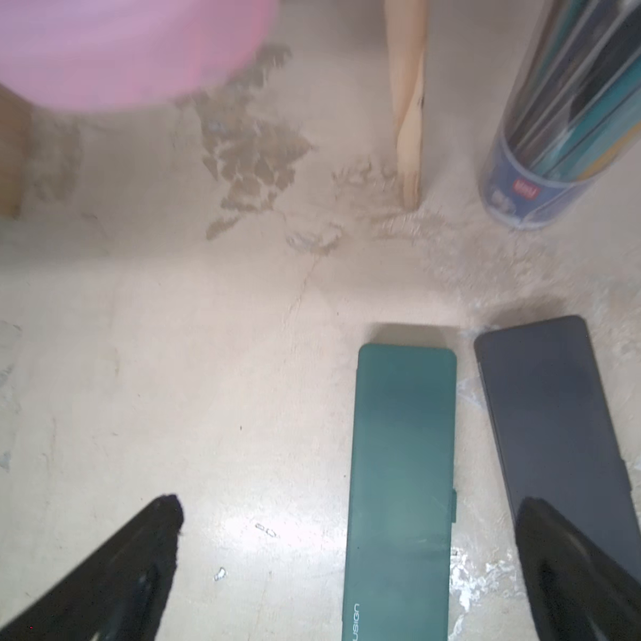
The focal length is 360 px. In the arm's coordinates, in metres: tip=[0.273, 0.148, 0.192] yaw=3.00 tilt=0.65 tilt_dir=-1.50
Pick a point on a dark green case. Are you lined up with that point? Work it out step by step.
Dark green case: pixel (402, 457)
Going straight down, the gripper lands at: (386, 436)
Error right in the picture: about 0.011 m
Error up in the picture: about -0.013 m
Picture right, in the arm's axes = (cos(yaw), sin(yaw)) = (cos(3.00), sin(3.00)) = (-0.990, 0.141)
Picture up, in the arm's axes = (-sin(yaw), cos(yaw)) = (-0.141, -0.990)
Move = error right * picture right + error up * picture up = 0.011 * (-0.990, 0.141) + (-0.013) * (-0.141, -0.990) = (-0.009, 0.014) m
New position = tip + move = (0.273, 0.148) + (-0.009, 0.014) = (0.264, 0.162) m
Distance to move = sqrt((-0.009)^2 + 0.014^2) = 0.017 m
Lined up (within 0.02 m)? 0.017 < 0.02, so yes
